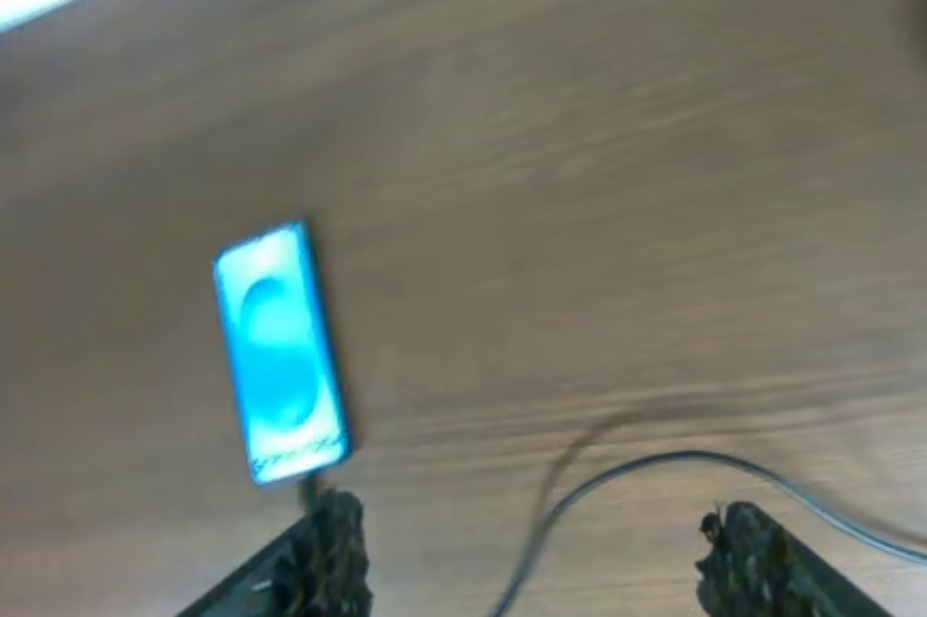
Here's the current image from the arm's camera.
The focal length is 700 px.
The TCP must translate sideways to align with the phone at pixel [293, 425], by 16 cm left.
From where the picture was taken, the phone is about 43 cm away.
